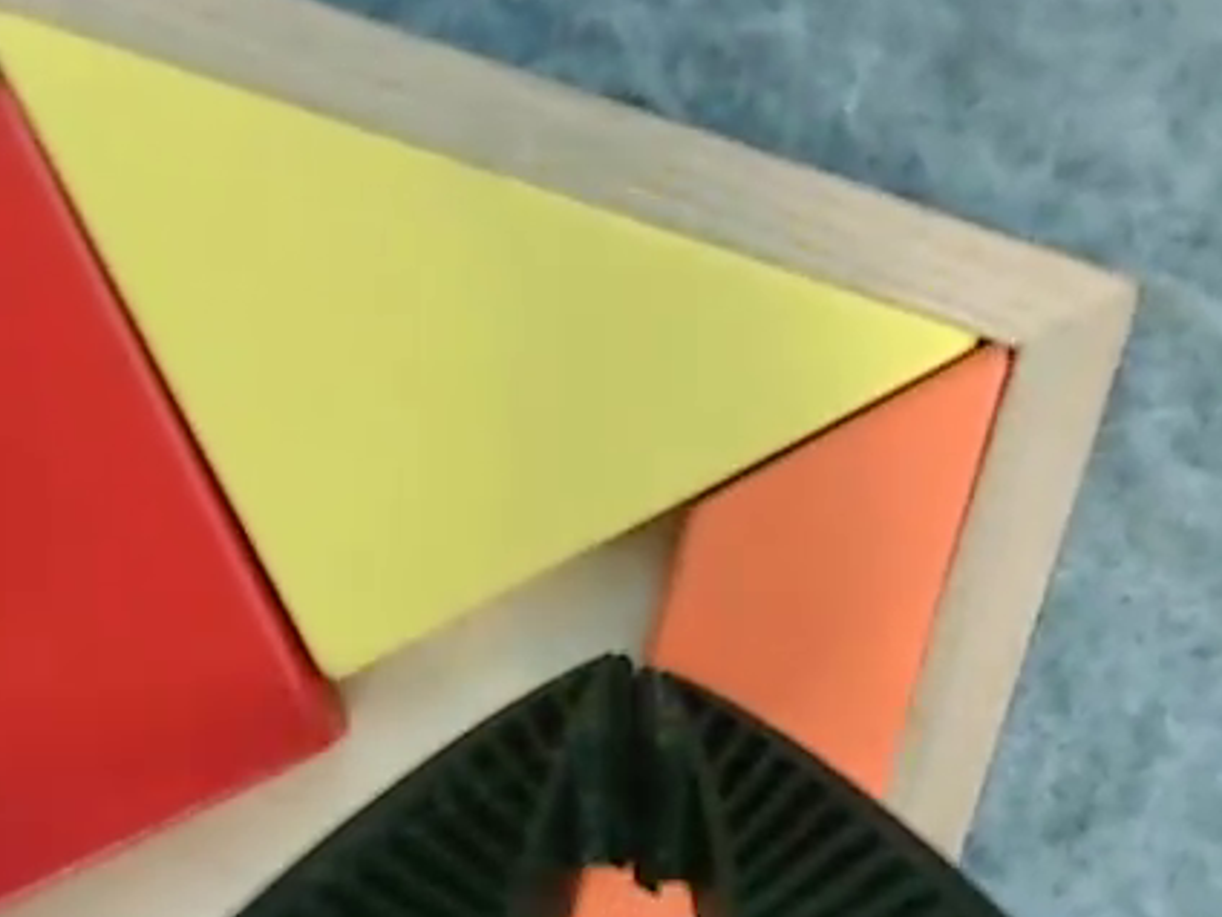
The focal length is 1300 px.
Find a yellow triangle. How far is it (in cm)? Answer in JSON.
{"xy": [442, 353], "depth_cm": 11.2}
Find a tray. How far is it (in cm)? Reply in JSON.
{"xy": [1059, 379], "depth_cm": 11.4}
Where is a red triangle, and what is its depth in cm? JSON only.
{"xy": [10, 543], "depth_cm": 11.2}
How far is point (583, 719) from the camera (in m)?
0.11
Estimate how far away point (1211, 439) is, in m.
0.12
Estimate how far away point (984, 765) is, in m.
0.12
